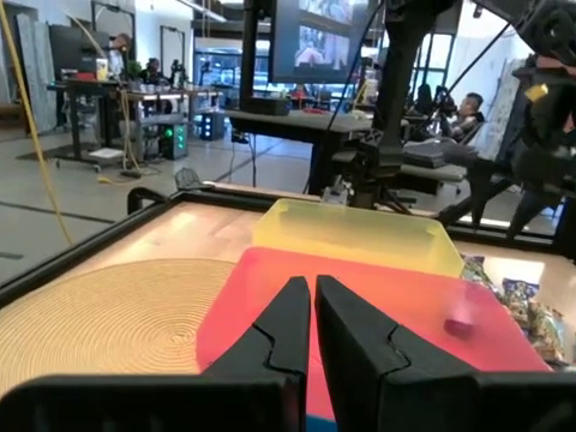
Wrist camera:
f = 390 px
<question>What movement along the gripper's own three axes takes its tips to the red tray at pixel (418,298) in cm? Answer in JSON. Count right and down and forward as positive.</question>
<answer>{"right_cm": 14.4, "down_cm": 16.5, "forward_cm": 26.6}</answer>
